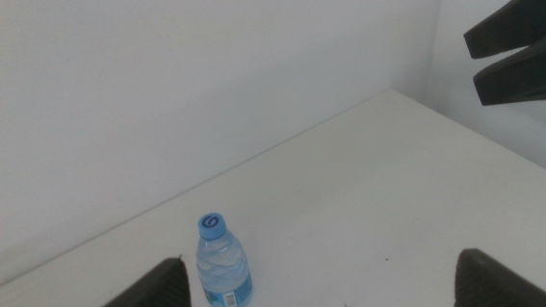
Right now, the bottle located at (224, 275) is 445 millimetres from the gripper tips.
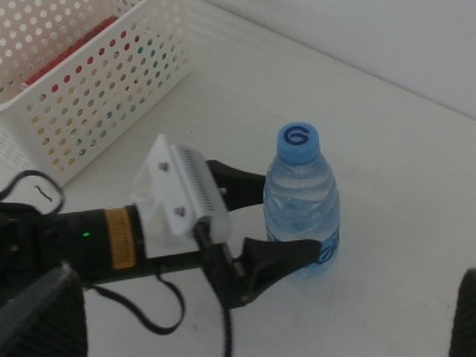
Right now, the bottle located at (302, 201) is 359 millimetres from the gripper tips.
